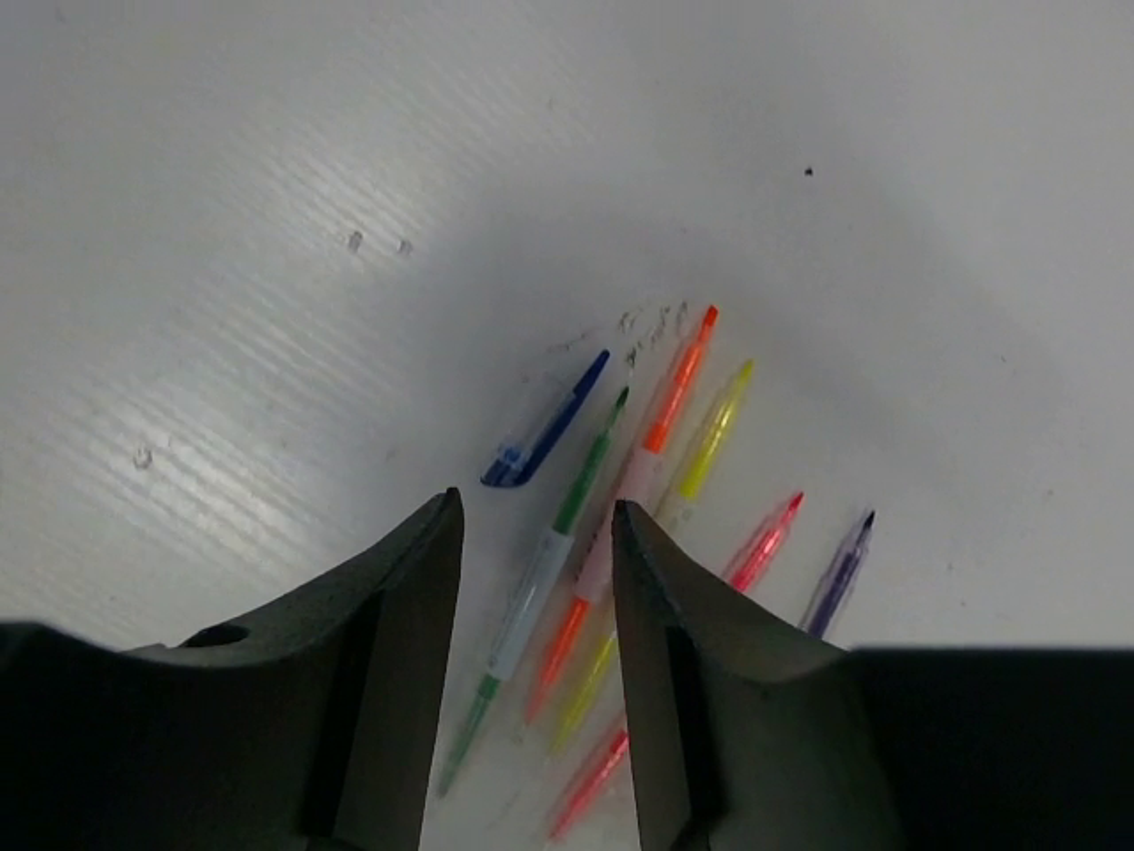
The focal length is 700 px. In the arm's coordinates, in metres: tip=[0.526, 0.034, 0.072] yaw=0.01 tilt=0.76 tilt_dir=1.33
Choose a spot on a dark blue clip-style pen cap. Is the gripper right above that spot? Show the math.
Dark blue clip-style pen cap: at (546, 422)
Where the gripper would land: (504, 464)
Gap right in the picture ≈ 0.012 m
Gap up in the picture ≈ 0.011 m
Picture right, in the arm's axes = (cos(yaw), sin(yaw)) = (cos(0.01), sin(0.01)) = (1.000, 0.010)
Picture up, in the arm's axes = (-sin(yaw), cos(yaw)) = (-0.010, 1.000)
Move = gap right · picture right + gap up · picture up = 0.012 · (1.000, 0.010) + 0.011 · (-0.010, 1.000) = (0.012, 0.011) m
Goal = tip + move = (0.526, 0.034) + (0.012, 0.011) = (0.538, 0.045) m
Length of the move = √(0.012² + 0.011²) = 0.016 m
Lined up (within 0.02 m)? 0.016 < 0.02, so yes
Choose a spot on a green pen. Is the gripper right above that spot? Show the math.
Green pen: at (589, 470)
Where the gripper would land: (504, 464)
Gap right in the picture ≈ 0.025 m
Gap up in the picture ≈ -0.003 m
Picture right, in the arm's axes = (cos(yaw), sin(yaw)) = (cos(0.01), sin(0.01)) = (1.000, 0.010)
Picture up, in the arm's axes = (-sin(yaw), cos(yaw)) = (-0.010, 1.000)
Move = gap right · picture right + gap up · picture up = 0.025 · (1.000, 0.010) + (-0.003) · (-0.010, 1.000) = (0.025, -0.003) m
Goal = tip + move = (0.526, 0.034) + (0.025, -0.003) = (0.551, 0.031) m
Length of the move = √(0.025² + (-0.003)²) = 0.025 m
Lined up (within 0.02 m)? 0.025 ≥ 0.02, so no
